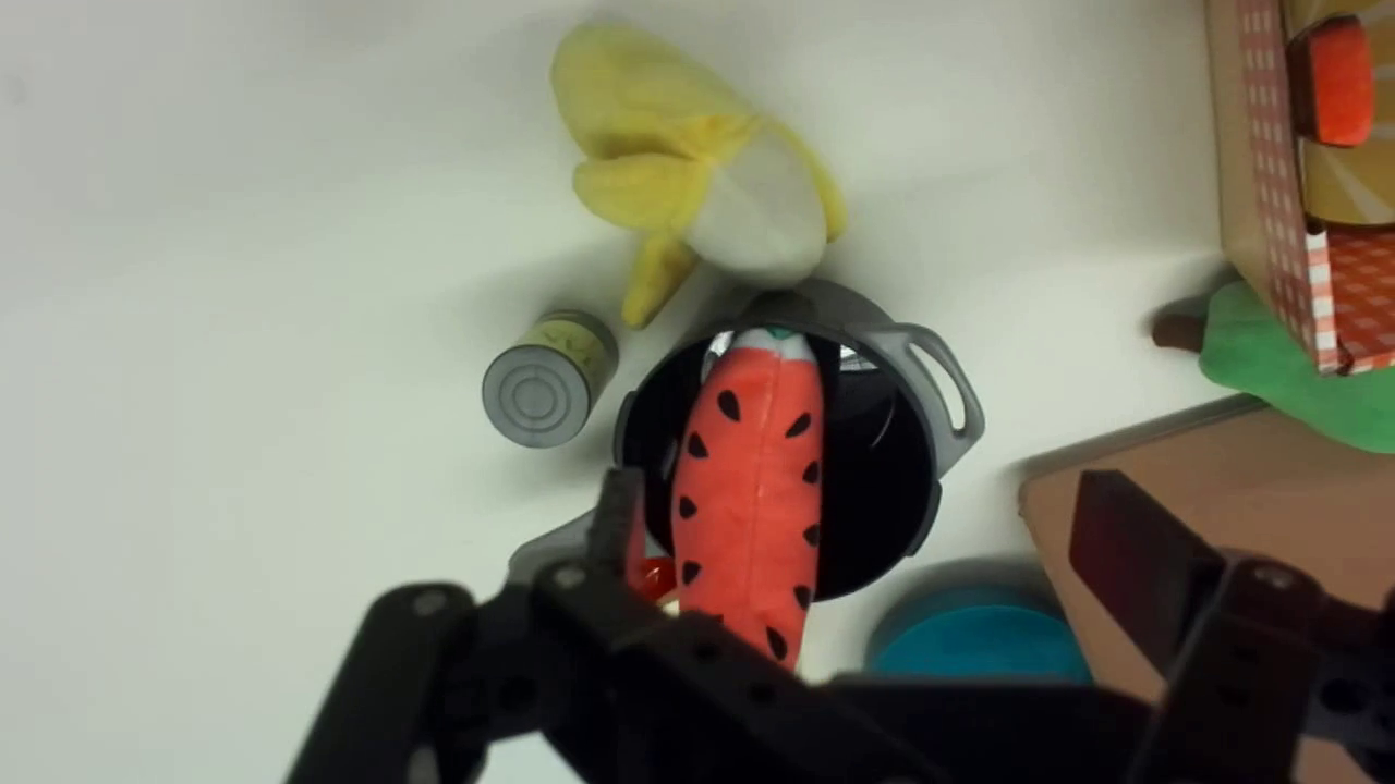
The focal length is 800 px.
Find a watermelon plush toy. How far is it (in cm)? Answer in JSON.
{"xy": [748, 475], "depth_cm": 27.2}
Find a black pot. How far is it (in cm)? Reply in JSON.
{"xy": [894, 442], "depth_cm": 33.5}
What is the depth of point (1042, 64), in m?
0.32
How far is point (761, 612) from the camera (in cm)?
27.0
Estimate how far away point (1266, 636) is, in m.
0.09
